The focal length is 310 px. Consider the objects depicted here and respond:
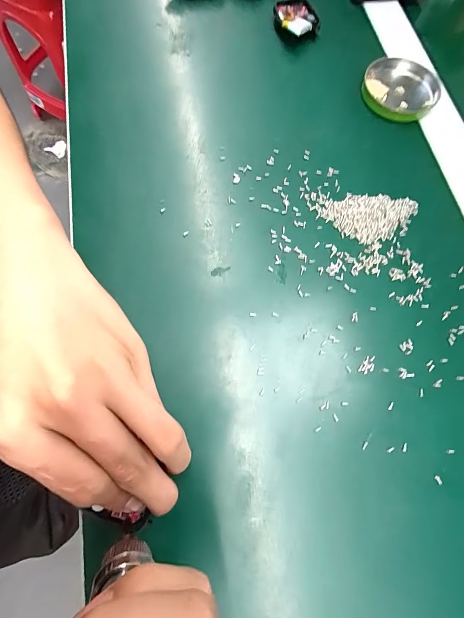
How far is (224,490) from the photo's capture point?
0.18 meters

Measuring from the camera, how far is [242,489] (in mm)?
179

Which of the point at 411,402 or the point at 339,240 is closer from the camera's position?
the point at 411,402

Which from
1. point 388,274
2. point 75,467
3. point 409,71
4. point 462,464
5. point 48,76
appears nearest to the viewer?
point 75,467

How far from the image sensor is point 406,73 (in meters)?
0.28

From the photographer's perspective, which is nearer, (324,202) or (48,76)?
(324,202)

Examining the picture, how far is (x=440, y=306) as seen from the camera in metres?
0.22

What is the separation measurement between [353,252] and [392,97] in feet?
0.57

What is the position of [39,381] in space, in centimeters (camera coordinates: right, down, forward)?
(-7.5, 2.8, 12.0)

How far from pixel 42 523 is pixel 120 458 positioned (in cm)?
24.8

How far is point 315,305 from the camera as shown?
21.4cm

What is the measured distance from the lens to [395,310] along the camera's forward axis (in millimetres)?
217

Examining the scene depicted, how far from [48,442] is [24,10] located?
112.6cm

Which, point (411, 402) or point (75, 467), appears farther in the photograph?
point (411, 402)

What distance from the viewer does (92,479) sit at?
0.433 feet

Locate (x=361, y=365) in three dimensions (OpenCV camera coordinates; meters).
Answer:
(0.085, 0.037, 0.203)

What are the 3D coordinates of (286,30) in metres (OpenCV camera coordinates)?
(0.050, -0.256, 0.285)

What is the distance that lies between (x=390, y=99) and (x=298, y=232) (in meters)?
0.18

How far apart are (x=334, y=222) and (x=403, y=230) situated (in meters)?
0.05

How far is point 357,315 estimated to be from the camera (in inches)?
8.33

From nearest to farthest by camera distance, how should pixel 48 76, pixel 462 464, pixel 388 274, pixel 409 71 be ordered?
pixel 462 464, pixel 388 274, pixel 409 71, pixel 48 76

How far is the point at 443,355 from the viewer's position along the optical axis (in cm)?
20.8

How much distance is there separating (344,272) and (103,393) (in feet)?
0.58
